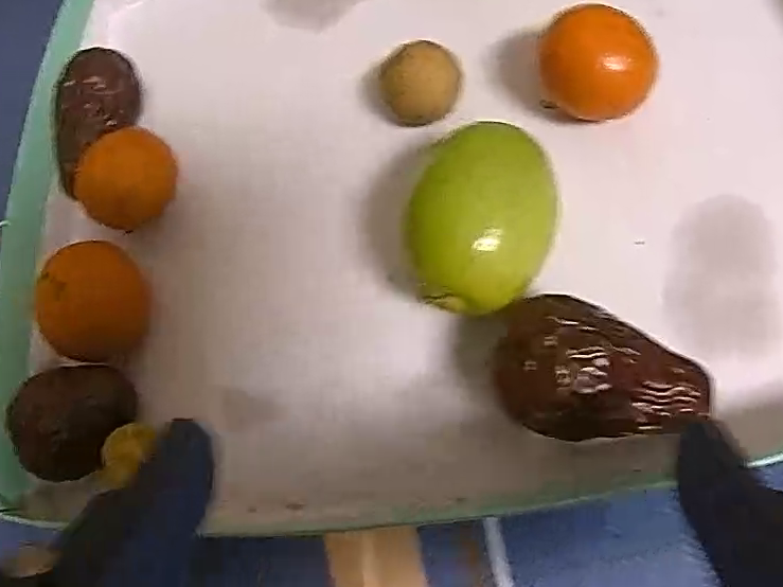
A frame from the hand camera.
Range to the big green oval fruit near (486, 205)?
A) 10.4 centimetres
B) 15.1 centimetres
B)
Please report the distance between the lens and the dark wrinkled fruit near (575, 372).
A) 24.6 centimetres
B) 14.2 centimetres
B)
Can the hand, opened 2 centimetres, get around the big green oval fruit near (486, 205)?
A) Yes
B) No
B)
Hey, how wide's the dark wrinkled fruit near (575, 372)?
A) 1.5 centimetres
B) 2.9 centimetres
B)
